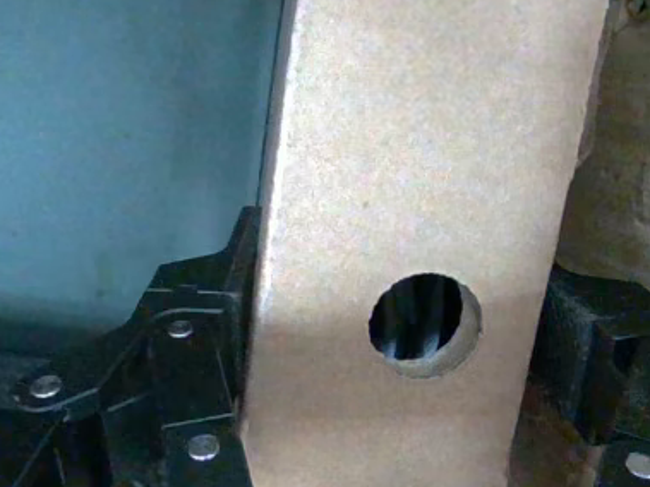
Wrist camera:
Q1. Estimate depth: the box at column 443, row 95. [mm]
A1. Approximately 122 mm

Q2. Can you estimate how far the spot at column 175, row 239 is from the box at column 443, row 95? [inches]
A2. Approximately 7 in

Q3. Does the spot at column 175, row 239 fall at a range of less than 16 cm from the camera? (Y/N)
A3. N

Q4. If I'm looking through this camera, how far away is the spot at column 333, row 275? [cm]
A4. Approximately 13 cm

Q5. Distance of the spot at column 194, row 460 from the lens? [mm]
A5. Approximately 89 mm

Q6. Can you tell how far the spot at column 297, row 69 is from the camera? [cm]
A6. Approximately 12 cm

